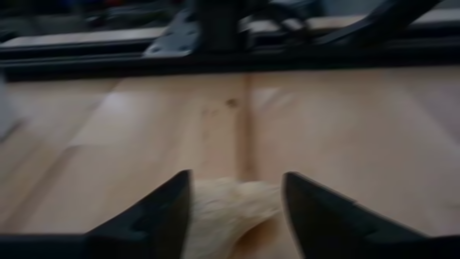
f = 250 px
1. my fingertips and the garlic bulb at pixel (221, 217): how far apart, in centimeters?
around 1.7cm
